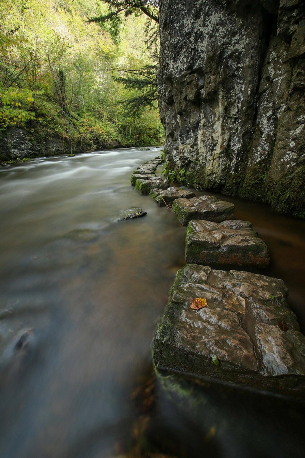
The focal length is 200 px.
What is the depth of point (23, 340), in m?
1.68
